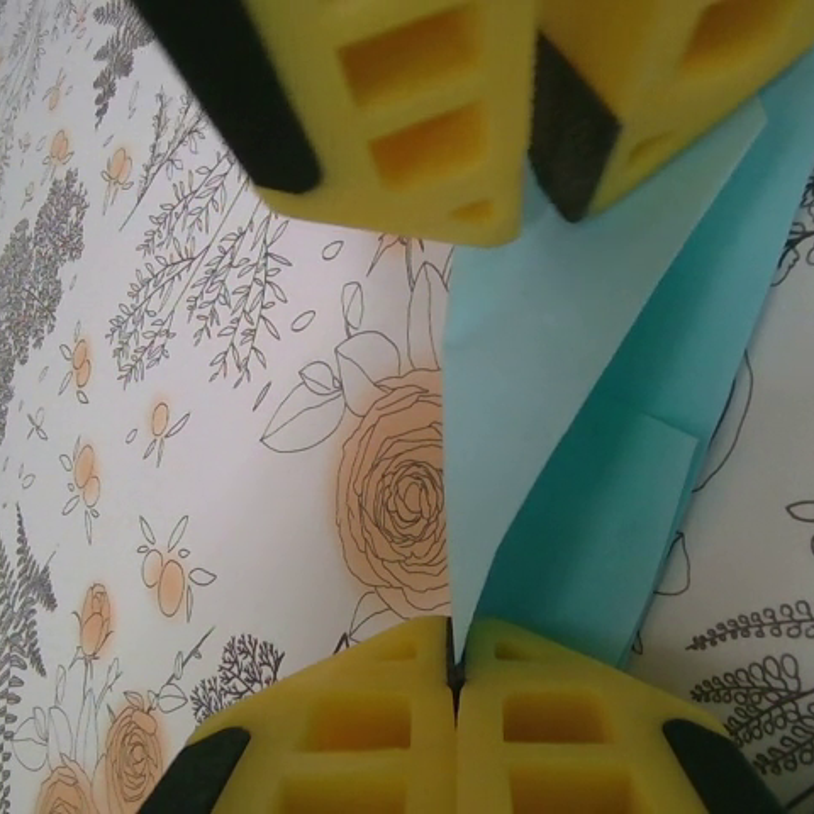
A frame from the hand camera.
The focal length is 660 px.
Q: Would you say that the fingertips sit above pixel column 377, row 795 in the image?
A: yes
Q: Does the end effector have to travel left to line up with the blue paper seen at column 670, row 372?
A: no
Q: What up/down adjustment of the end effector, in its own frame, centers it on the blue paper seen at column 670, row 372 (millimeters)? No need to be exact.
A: up by 39mm
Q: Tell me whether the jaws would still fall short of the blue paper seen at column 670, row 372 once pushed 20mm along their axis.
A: no
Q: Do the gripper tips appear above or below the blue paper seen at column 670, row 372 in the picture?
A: below
